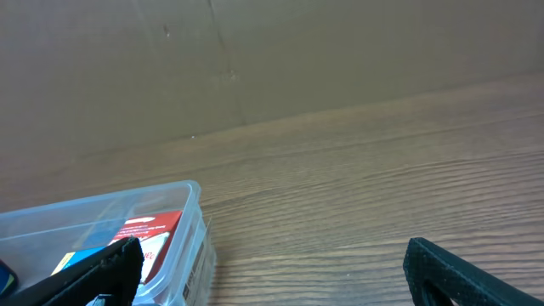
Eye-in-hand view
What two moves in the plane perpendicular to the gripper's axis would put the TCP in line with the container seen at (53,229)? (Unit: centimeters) 25.7 centimeters to the left; 14.8 centimeters down.
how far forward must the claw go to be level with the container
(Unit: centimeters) 18.2 centimeters.
